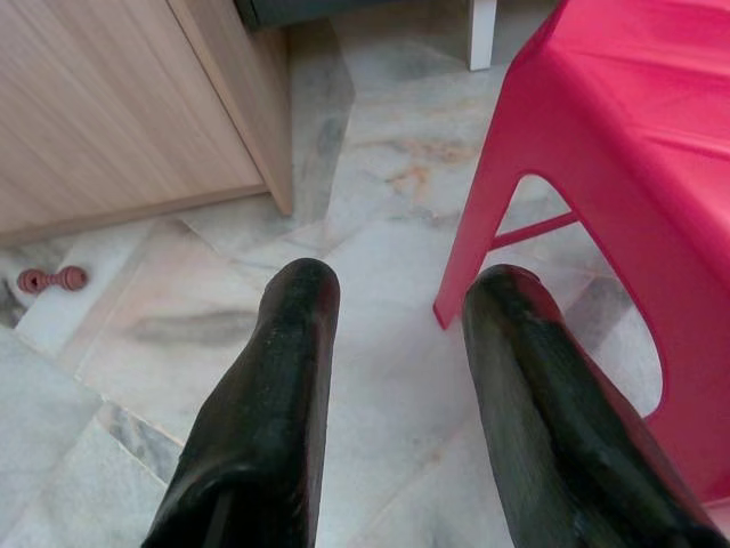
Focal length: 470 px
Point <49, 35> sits 18.2in from the camera.
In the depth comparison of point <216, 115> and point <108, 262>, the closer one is point <216, 115>.
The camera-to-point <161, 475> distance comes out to 24.2in.
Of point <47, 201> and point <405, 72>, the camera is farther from point <405, 72>.
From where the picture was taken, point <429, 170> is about 31.0in away.
